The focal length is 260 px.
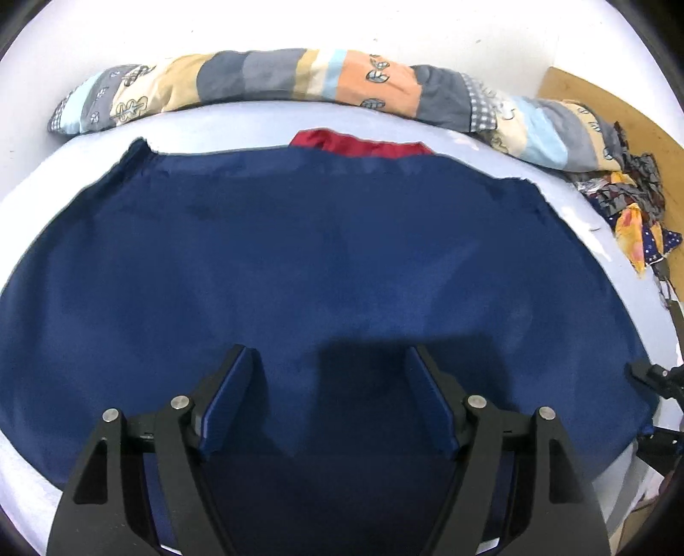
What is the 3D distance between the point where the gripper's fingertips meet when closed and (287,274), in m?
0.044

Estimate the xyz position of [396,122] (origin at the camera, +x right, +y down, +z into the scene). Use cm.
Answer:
(12.7, -29.9, 42.3)

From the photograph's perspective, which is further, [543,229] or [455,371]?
[543,229]

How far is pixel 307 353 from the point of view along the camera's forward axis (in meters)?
0.112

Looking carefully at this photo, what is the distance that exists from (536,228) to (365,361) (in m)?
0.209

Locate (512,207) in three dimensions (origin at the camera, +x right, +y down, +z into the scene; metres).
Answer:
(0.174, -0.069, 0.198)

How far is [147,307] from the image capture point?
0.386ft

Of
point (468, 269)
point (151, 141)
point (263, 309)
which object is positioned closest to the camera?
point (263, 309)

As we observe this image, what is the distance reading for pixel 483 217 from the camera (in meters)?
0.175

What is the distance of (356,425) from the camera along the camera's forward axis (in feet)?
0.312

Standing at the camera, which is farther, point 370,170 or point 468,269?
point 370,170

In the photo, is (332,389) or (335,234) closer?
(332,389)

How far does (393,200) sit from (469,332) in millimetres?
103

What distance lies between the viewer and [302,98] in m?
0.449

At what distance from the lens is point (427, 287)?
0.137 m

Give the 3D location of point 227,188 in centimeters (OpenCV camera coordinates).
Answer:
(-7.7, -6.8, 17.9)

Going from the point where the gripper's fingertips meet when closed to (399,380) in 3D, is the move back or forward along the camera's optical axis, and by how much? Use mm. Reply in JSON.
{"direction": "back", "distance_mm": 22}

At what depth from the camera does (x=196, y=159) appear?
0.209 meters

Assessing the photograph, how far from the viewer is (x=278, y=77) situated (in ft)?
1.302

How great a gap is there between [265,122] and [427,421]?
1.402 ft

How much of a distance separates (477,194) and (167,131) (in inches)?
18.62

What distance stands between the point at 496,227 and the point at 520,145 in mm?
448

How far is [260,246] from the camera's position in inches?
5.66

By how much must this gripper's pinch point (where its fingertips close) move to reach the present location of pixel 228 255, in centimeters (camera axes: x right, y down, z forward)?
(-5.6, -4.8, 0.9)

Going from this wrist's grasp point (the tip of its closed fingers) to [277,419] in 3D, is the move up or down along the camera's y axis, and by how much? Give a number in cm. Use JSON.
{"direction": "down", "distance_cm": 2.2}

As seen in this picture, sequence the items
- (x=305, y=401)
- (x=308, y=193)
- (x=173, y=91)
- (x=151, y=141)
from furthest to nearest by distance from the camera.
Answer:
(x=173, y=91) → (x=151, y=141) → (x=308, y=193) → (x=305, y=401)

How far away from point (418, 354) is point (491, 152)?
52.3 cm
